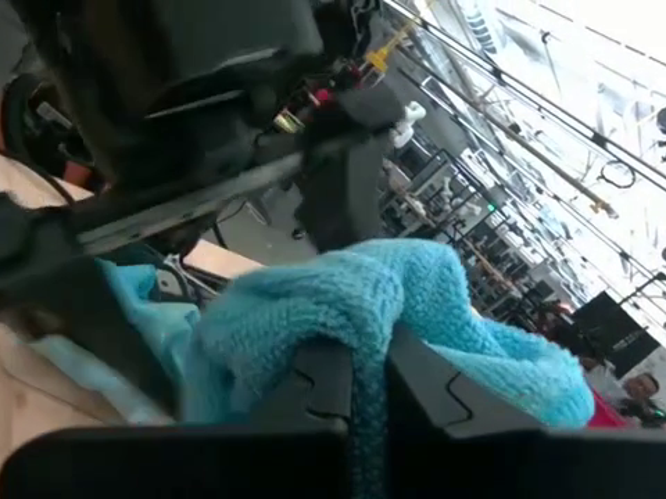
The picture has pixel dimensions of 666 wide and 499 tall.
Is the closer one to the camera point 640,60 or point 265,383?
point 265,383

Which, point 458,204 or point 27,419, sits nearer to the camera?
point 27,419

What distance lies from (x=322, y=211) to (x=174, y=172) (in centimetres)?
6.0

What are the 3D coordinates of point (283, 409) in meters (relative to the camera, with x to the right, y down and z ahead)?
(-0.007, 0.022, 0.061)

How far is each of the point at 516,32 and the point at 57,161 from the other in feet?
15.565

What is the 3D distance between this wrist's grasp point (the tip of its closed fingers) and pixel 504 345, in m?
0.035

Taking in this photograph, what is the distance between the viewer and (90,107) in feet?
0.445

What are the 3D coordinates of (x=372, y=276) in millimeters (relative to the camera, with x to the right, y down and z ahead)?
(8, 6, 93)

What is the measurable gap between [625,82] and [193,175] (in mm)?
4767

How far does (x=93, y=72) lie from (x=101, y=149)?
0.023m

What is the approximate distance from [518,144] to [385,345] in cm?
539.2

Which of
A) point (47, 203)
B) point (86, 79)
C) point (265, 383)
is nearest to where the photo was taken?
point (265, 383)

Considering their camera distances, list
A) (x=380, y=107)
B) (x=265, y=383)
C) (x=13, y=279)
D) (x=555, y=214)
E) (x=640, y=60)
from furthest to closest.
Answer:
(x=555, y=214) > (x=640, y=60) > (x=380, y=107) > (x=13, y=279) > (x=265, y=383)

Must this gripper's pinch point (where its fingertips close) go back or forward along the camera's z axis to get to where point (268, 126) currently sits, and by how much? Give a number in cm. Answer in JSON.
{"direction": "forward", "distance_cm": 6.3}

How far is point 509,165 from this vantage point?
5.019 m

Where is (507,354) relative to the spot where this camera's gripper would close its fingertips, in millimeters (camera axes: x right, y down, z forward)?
(35, 7, 2)

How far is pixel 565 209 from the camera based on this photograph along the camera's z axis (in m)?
4.711

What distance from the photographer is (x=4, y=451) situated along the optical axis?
0.313 m

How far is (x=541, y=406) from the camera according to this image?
96mm

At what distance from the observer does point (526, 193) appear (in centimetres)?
492.9

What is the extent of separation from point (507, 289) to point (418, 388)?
16.726ft

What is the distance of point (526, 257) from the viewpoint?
15.706ft

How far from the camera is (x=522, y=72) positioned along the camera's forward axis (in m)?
4.853

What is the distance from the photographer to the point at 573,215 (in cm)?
465.4

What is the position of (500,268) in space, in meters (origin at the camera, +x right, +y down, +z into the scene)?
(1.800, 0.202, 4.890)

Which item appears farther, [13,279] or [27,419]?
[27,419]

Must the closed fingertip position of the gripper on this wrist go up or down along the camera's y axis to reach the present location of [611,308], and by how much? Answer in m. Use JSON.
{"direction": "down", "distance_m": 0.512}
